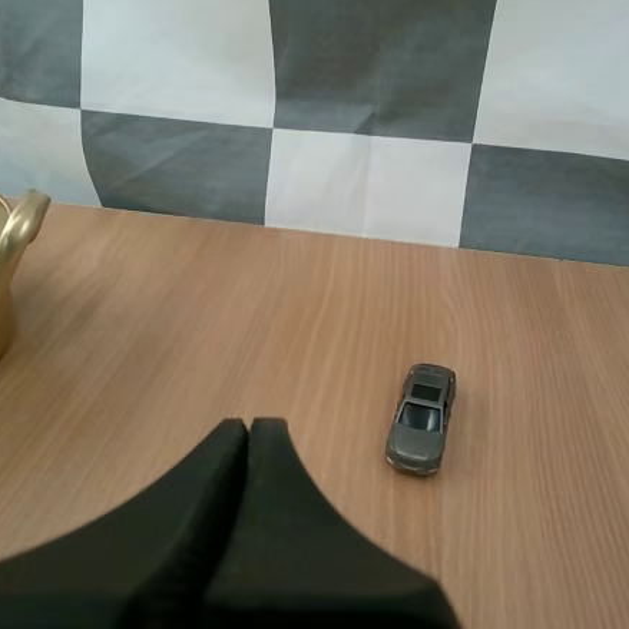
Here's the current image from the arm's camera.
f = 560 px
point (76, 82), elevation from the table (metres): 0.096
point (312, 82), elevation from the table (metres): 0.108
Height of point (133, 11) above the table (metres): 0.149
